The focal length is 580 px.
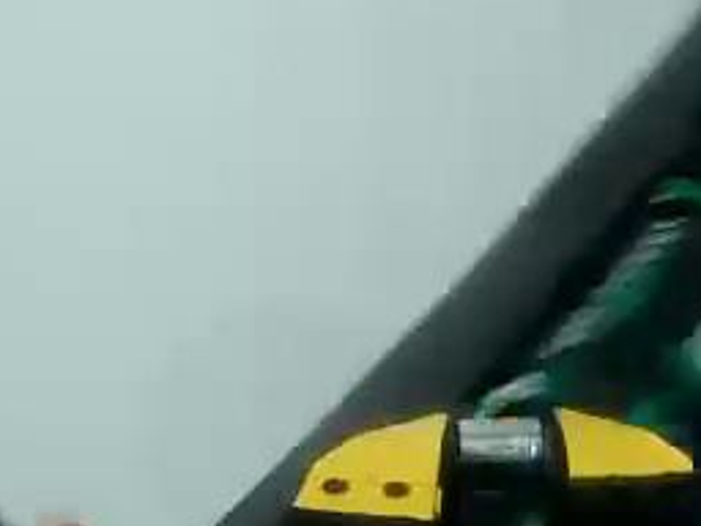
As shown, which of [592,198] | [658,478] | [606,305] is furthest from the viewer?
[592,198]

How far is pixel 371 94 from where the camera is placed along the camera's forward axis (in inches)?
22.02

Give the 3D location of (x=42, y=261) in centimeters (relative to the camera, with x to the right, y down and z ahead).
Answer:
(-33.0, 1.2, 55.7)

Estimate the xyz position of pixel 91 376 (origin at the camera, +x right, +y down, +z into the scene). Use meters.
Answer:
(-0.284, 0.130, 0.580)

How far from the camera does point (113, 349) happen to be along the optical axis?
1.897ft

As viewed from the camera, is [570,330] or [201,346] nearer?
[570,330]

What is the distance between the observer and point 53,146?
1.766 feet

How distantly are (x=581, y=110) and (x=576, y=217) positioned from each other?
0.769 feet

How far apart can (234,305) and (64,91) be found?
0.28 m

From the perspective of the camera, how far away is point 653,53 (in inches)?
22.65

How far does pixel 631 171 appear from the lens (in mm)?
372

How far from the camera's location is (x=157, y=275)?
57.0 centimetres

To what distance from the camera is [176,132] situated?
1.800 feet

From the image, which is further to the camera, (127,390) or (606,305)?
(127,390)

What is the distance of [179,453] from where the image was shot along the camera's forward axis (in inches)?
23.74

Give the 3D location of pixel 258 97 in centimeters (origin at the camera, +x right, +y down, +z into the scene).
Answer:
(-9.4, -15.7, 54.9)

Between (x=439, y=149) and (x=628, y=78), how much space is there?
24.0 cm

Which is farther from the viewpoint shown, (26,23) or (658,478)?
(26,23)

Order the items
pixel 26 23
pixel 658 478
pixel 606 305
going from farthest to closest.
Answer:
pixel 26 23 → pixel 606 305 → pixel 658 478

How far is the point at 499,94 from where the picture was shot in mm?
570

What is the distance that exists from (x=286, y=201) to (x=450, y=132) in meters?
0.18

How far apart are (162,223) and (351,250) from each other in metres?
0.19

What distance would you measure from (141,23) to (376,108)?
10.20 inches
